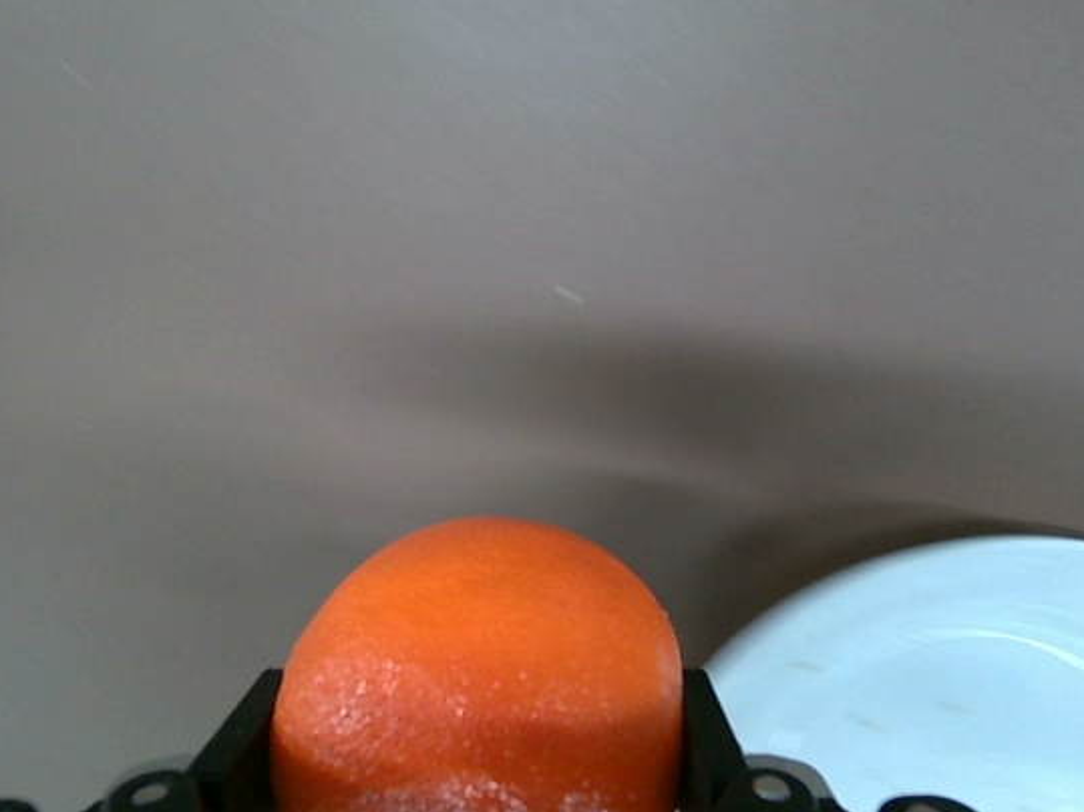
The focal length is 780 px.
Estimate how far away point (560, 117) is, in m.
0.241
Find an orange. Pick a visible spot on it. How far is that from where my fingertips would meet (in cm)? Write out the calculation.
Where the fingertips would meet: pixel (484, 699), depth: about 16.4 cm
Orange: pixel (479, 716), depth: about 11.4 cm
Ahead = object depth - fingertip depth = 11.4 - 16.4 = -5.0 cm
Right of the fingertips: about 0.2 cm
Down from the fingertips: about -1.6 cm
Straight-line distance = sqrt(ahead^2 + right^2 + down^2) = sqrt((-5.0)^2 + 0.2^2 + (-1.6)^2) = 5.3 cm
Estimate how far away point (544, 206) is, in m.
0.249
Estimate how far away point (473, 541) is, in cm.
13.6
